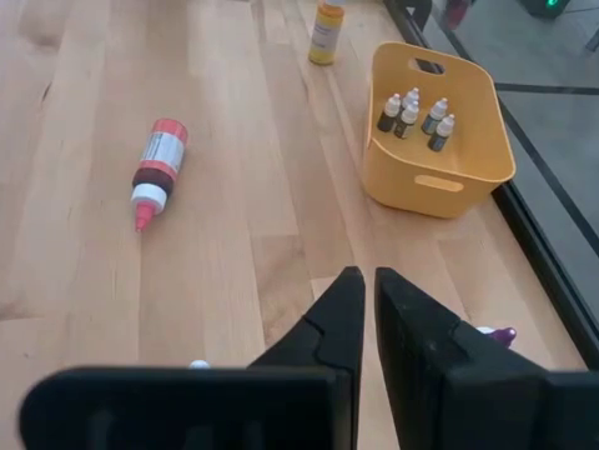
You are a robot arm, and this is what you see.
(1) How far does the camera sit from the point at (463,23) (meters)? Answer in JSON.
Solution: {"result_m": 2.698}
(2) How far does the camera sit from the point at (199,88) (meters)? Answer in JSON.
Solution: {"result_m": 0.490}
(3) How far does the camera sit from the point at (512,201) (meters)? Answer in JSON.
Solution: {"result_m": 0.447}
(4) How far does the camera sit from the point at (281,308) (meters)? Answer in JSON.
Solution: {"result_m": 0.342}
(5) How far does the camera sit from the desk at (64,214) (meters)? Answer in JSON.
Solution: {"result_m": 0.360}
